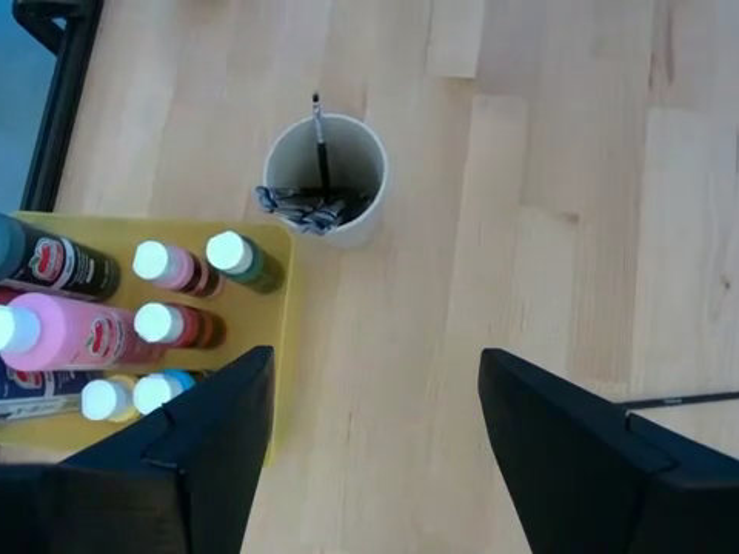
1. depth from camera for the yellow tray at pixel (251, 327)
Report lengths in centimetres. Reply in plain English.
Maybe 42.4 centimetres.
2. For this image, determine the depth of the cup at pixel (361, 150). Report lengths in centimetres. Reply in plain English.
It's about 34.8 centimetres away.
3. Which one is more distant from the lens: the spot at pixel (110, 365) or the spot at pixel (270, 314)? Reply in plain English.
Looks like the spot at pixel (270, 314).
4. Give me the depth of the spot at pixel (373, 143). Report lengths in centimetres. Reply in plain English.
Maybe 33.4 centimetres.
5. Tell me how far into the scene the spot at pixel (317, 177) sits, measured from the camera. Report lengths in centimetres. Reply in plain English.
37.4 centimetres.
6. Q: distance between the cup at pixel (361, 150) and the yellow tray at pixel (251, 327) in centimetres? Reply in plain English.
Around 18.0 centimetres.
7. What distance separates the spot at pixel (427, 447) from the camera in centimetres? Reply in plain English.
Somewhere near 39.8 centimetres.
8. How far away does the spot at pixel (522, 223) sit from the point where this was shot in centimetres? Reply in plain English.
Maybe 42.5 centimetres.
